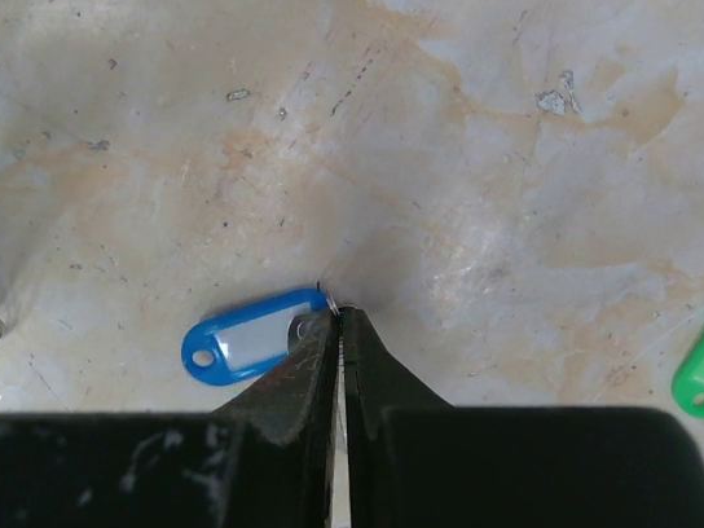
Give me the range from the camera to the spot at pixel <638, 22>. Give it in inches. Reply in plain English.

That's 5.1 inches.

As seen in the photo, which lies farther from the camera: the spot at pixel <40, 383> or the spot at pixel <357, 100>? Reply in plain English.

It's the spot at pixel <40, 383>.

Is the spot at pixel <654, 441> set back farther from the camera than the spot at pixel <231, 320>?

no

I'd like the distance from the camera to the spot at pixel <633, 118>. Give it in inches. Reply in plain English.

About 5.4 inches.

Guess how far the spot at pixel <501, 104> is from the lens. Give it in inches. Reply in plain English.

The camera is 5.4 inches from the spot at pixel <501, 104>.

